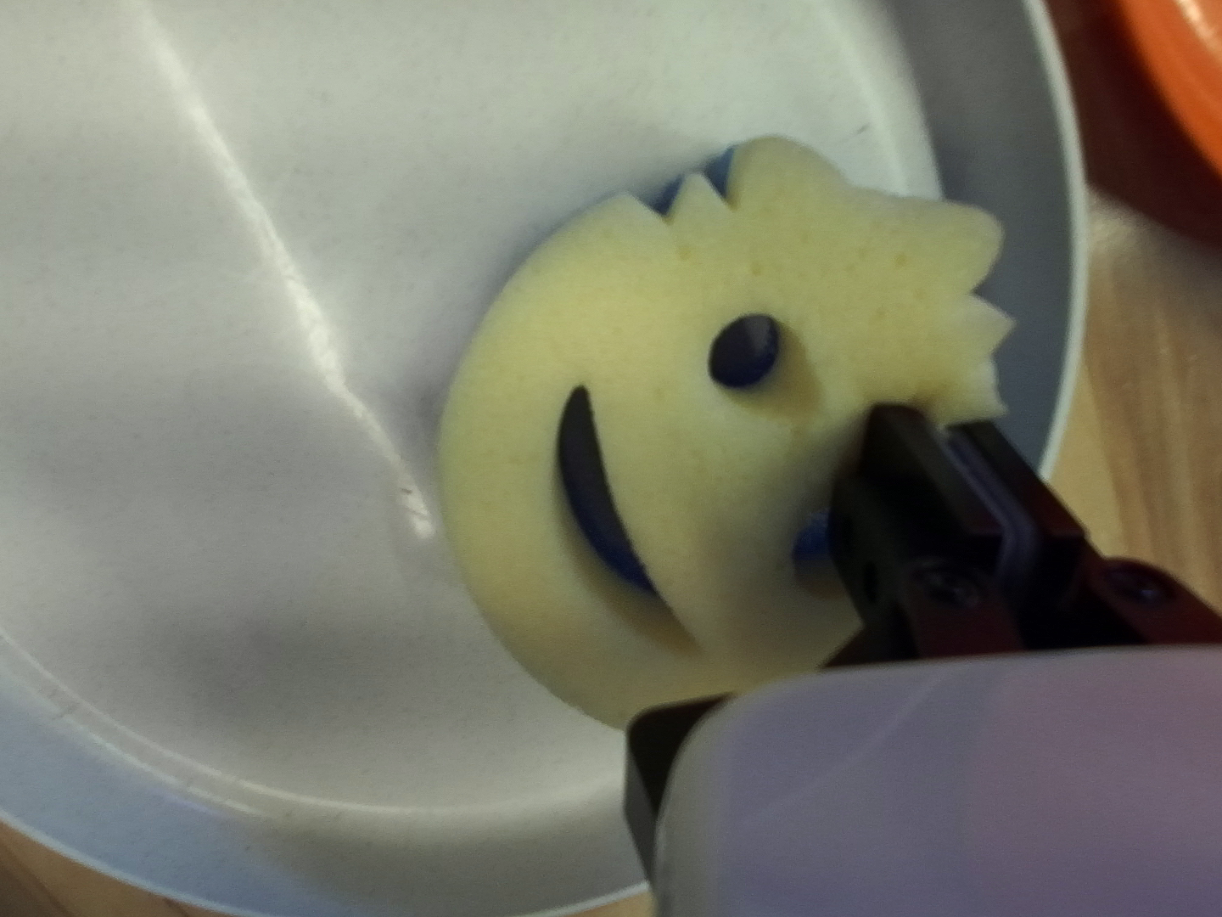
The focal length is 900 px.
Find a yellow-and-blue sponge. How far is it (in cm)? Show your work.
Pixel: (664, 407)
Opposite edges: (533, 676), (861, 187)
Span in pixels = sqrt((861 - 533)^2 + (676 - 187)^2) = 589 px
True span ≈ 10.2 cm
Depth = focal length * true span / span in pixels = 900 * 10.2 / 589 = 15.6 cm
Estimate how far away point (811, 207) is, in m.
0.145
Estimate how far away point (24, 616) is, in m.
0.201
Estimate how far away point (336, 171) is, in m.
0.170
